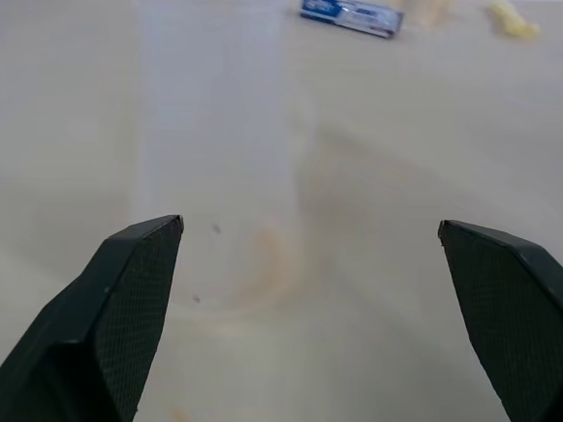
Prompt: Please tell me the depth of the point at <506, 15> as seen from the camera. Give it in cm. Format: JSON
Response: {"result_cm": 56.9}

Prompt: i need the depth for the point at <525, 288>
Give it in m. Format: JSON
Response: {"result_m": 0.068}

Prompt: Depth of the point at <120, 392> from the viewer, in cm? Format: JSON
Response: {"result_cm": 6.4}

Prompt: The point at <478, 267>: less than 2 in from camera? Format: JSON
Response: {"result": false}

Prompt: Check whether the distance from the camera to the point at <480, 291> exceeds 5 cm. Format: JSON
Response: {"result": true}

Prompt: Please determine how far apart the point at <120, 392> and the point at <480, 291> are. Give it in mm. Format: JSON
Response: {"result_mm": 73}

